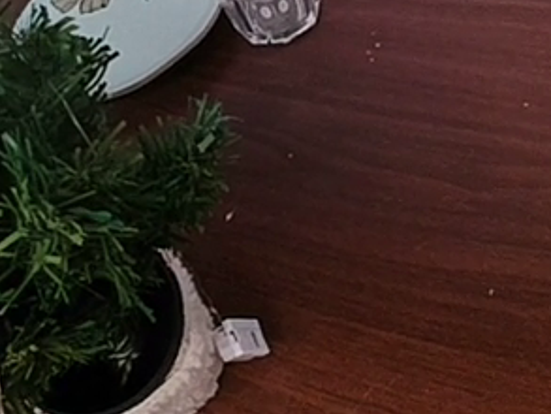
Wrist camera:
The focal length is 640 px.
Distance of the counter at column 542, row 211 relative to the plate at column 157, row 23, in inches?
approx. 12.3in
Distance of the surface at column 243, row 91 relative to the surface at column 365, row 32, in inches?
approx. 3.7in
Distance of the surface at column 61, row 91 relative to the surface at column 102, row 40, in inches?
approx. 13.1in
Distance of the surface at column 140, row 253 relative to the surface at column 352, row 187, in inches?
approx. 8.1in
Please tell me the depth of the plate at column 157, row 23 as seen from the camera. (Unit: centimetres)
approx. 47.4cm
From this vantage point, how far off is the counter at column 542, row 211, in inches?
approx. 13.1in
